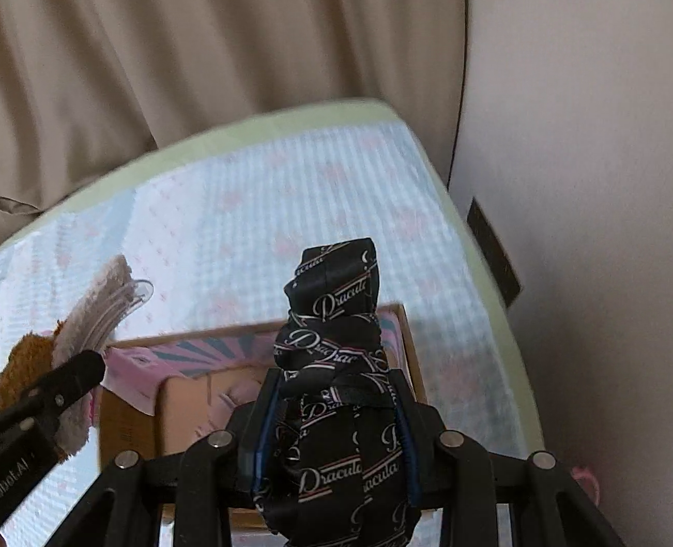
Operator: I need the actual distance from the surface at [474, 115] to the surface at [110, 196], not the on-screen one. Roughly is fine.
Robot: 0.83m.
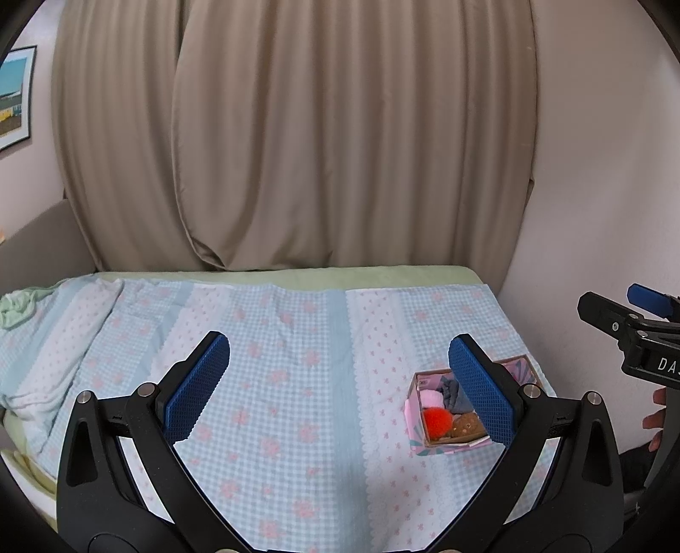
Operator: I need the actual distance from the surface at [447, 64] to the surface at [153, 372], not the on-screen one. Roughly is fine.
Robot: 1.34m.
